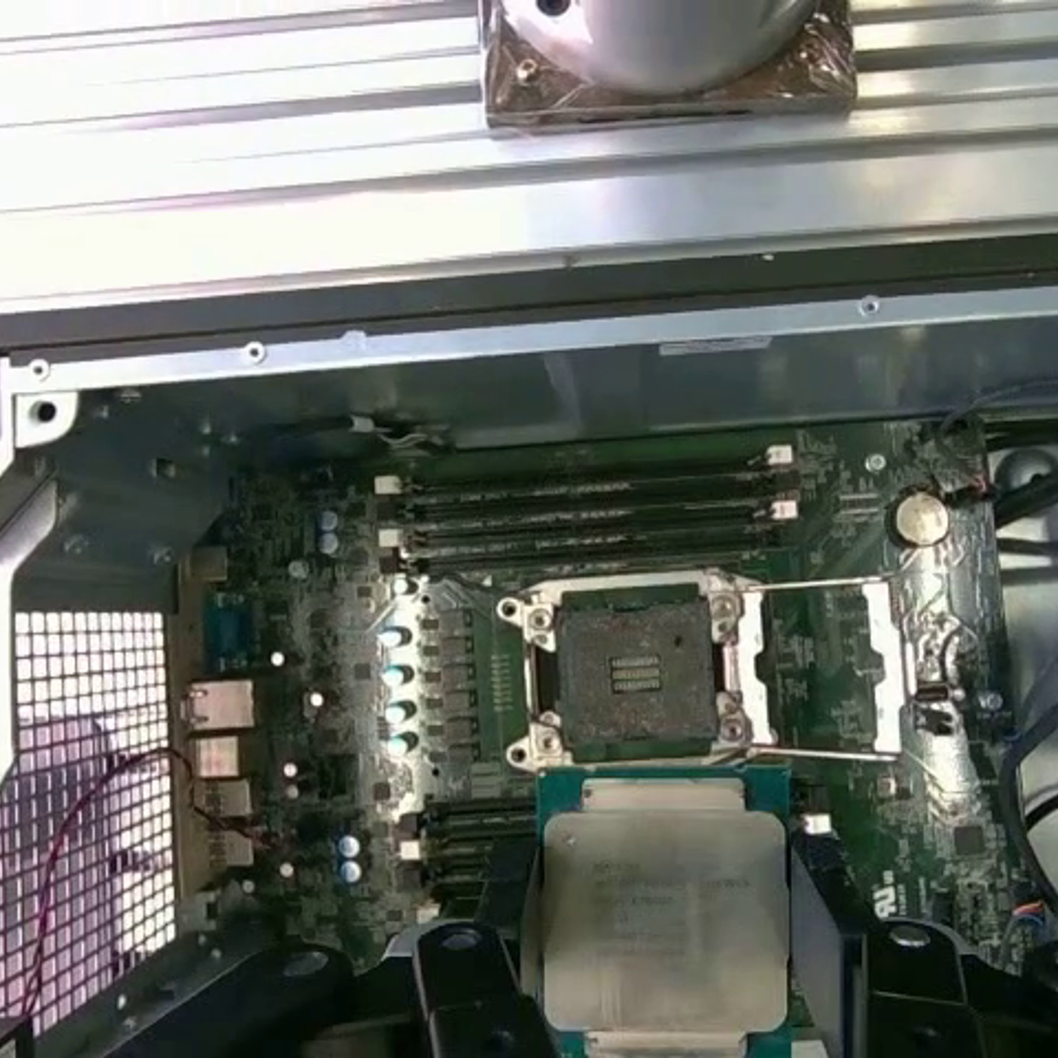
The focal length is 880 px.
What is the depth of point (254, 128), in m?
0.380
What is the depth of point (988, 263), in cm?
19.3
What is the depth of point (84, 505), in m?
0.228
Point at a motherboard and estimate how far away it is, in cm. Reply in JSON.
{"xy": [446, 627], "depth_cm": 33.3}
